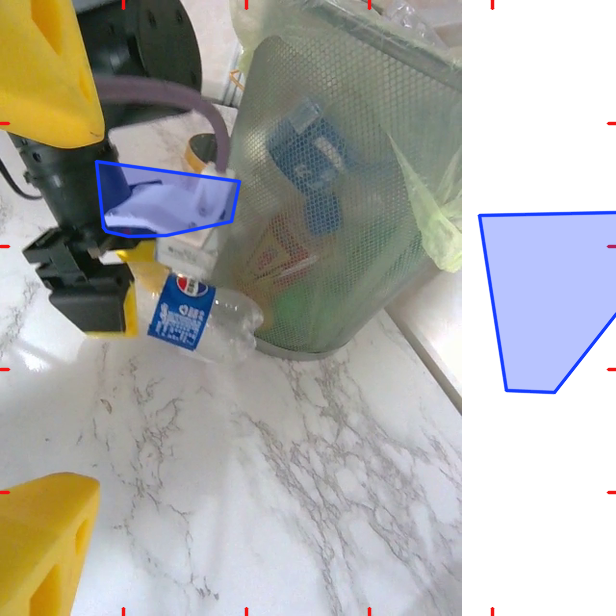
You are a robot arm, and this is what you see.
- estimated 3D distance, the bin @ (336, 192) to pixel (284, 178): 4.0cm
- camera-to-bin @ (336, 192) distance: 26.4cm
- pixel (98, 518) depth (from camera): 25.8cm
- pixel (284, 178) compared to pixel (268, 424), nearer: pixel (284, 178)
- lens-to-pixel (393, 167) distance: 23.9cm
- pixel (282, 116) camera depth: 26.0cm
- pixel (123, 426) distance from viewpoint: 30.5cm
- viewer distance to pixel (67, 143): 9.5cm
